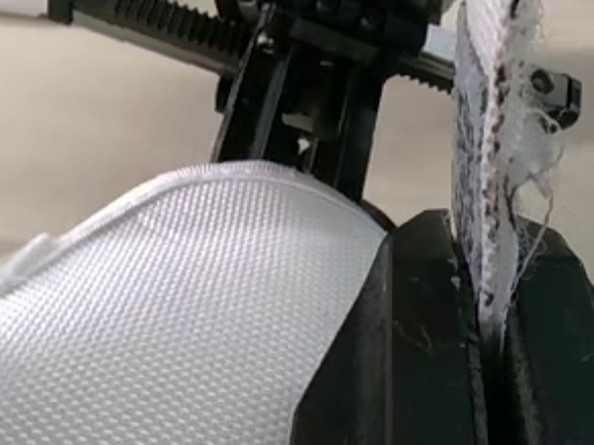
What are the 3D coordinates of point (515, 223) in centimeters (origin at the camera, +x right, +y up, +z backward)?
(1.9, 0.0, -6.8)

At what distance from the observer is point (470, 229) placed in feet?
0.237

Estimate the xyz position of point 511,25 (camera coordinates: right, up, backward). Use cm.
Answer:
(1.7, 1.6, -6.2)

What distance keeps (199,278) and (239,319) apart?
0.011 meters

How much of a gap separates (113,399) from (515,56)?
2.10 inches

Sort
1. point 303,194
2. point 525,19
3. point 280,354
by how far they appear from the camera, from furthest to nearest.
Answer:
1. point 303,194
2. point 280,354
3. point 525,19

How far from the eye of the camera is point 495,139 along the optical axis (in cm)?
6.5

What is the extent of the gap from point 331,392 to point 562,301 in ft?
0.070

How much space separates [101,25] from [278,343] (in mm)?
119

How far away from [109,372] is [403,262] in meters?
0.035

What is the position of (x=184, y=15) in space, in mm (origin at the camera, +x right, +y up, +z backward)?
(-25, 47, -184)

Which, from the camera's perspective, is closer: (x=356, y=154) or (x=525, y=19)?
(x=525, y=19)

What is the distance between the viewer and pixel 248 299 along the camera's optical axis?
10.3cm

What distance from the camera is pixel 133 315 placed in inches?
3.89

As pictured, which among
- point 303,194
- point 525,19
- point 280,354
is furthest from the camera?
point 303,194

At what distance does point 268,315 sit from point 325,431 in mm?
37

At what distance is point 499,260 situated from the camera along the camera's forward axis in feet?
0.225

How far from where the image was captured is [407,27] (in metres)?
0.160

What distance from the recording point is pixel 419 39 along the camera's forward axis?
0.163 metres

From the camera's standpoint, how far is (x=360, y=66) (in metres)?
0.166

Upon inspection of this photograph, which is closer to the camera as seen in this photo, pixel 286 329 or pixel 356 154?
pixel 286 329

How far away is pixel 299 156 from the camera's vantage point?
0.550 ft
